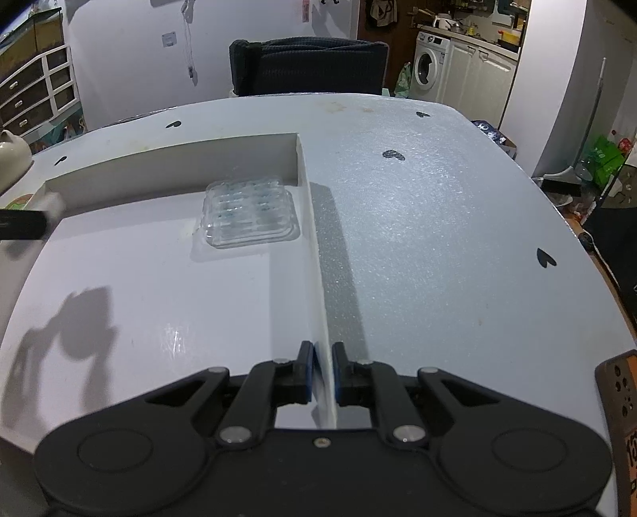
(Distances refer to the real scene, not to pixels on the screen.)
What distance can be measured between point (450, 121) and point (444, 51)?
2189 millimetres

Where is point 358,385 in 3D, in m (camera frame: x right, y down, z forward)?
(0.010, 0.033, 0.085)

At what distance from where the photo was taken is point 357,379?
0.088 metres

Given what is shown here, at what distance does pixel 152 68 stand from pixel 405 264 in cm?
119.0

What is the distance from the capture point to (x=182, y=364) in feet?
0.524

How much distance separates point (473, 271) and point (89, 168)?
0.388 meters

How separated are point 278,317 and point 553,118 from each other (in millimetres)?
1626

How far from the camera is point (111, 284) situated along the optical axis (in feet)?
0.633

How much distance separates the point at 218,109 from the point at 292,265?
0.379 m

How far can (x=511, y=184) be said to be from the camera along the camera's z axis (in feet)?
1.025

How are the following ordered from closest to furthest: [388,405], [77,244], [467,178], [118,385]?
[388,405]
[118,385]
[77,244]
[467,178]

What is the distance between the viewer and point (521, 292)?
0.671 feet

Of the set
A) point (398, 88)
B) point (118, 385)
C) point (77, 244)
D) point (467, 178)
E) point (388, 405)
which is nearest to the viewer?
point (388, 405)

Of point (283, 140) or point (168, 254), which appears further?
point (283, 140)

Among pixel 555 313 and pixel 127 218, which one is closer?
pixel 555 313

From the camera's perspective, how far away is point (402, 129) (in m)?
0.384

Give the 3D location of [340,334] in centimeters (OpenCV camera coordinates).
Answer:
(1.0, 3.6, 18.0)

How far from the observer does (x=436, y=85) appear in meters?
2.013

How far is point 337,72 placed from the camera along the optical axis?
22.18 inches

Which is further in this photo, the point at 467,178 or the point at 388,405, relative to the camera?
the point at 467,178

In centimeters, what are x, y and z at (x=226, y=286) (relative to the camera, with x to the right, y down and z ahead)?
(-6.8, 0.7, 19.7)

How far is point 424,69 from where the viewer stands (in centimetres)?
215.9

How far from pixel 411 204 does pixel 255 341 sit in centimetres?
18.9
